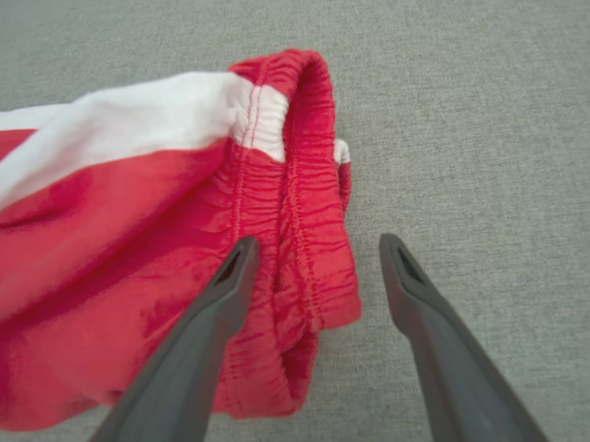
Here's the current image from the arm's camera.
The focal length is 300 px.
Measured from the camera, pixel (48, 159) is 11 cm away.
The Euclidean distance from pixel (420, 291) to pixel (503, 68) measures 14 cm.
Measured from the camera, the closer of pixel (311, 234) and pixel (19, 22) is pixel (311, 234).
